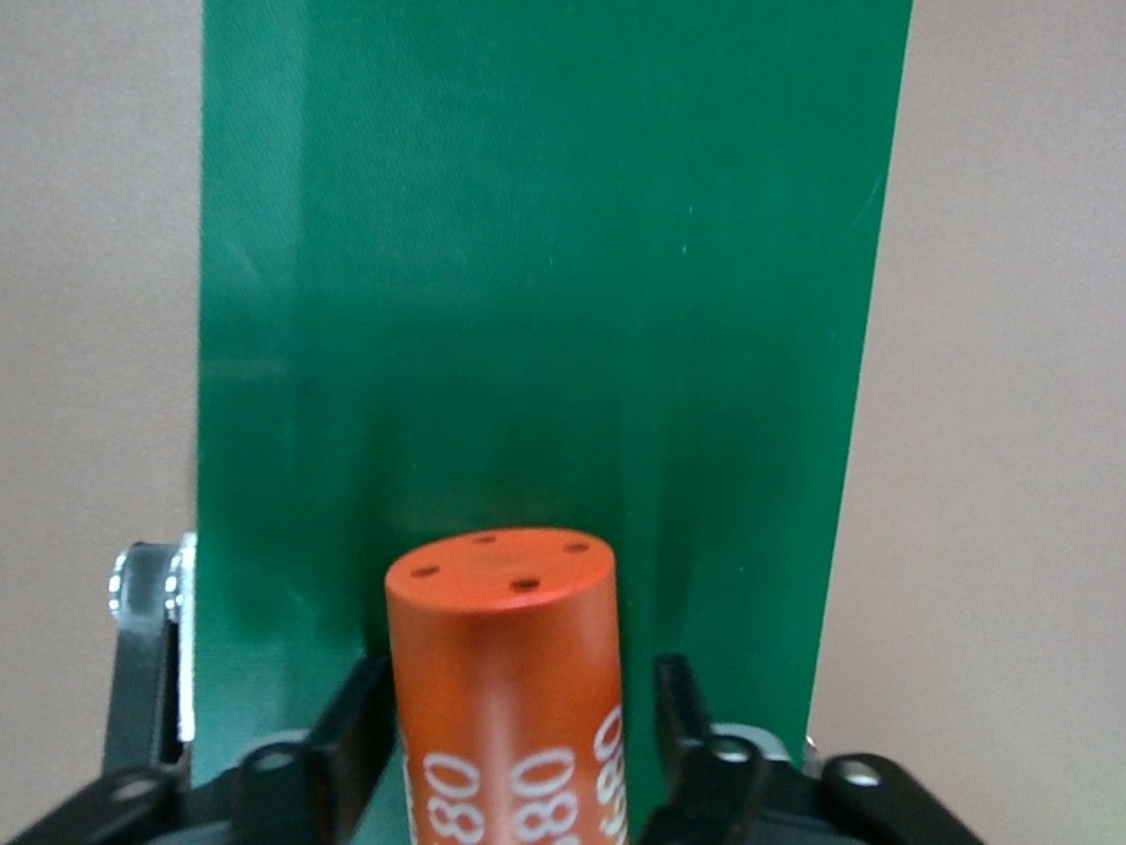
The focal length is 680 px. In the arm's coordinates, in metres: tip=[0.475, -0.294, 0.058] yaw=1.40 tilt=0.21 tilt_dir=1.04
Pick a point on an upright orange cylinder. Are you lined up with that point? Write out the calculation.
Upright orange cylinder: pixel (504, 652)
Spot straight below the gripper: (525, 688)
Offset right in the image ~ -0.009 m
Offset up in the image ~ 0.034 m
Image right, in the arm's axes = (cos(yaw), sin(yaw)) = (cos(1.40), sin(1.40)) = (0.170, 0.985)
Image up, in the arm's axes = (-sin(yaw), cos(yaw)) = (-0.985, 0.170)
Move = offset right * image right + offset up * image up = -0.009 * (0.170, 0.985) + 0.034 * (-0.985, 0.170) = (-0.035, -0.003) m
Goal = tip + move = (0.475, -0.294) + (-0.035, -0.003) = (0.440, -0.297) m
Distance to move = sqrt((-0.035)**2 + (-0.003)**2) = 0.035 m
Lined up (within 0.02 m)? 0.035 >= 0.02, so no
